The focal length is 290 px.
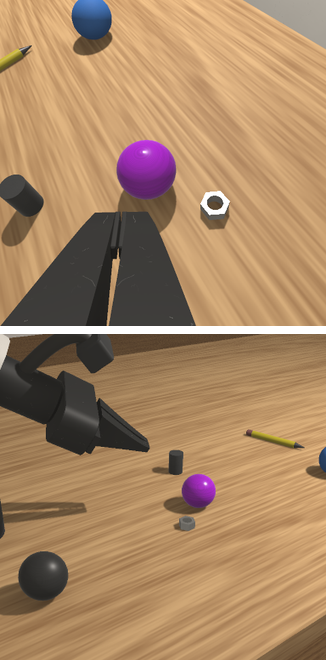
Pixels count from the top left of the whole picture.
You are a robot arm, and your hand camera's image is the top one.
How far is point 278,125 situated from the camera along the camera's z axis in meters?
0.229

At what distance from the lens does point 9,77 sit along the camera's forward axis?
30.5 cm

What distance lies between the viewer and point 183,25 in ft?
1.053

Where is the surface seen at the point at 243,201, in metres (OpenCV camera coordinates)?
(0.054, 0.026, 0.196)

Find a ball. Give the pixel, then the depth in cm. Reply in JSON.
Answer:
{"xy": [146, 170], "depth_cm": 17.5}

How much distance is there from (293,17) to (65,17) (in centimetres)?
53.9

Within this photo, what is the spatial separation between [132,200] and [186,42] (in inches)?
7.29

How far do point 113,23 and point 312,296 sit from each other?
32.9 centimetres

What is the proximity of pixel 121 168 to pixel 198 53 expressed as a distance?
168 millimetres

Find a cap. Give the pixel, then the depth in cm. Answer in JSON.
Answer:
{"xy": [20, 195], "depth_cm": 18.6}

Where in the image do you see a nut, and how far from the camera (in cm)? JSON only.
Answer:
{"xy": [214, 198], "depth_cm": 19.5}

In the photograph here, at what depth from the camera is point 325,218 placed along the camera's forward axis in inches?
7.24

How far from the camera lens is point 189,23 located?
1.058 feet

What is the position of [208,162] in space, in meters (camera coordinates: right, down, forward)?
(0.033, -0.001, 0.217)

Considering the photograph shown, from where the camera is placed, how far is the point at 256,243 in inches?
7.05

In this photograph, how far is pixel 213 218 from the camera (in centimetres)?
18.9

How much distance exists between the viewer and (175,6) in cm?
34.5
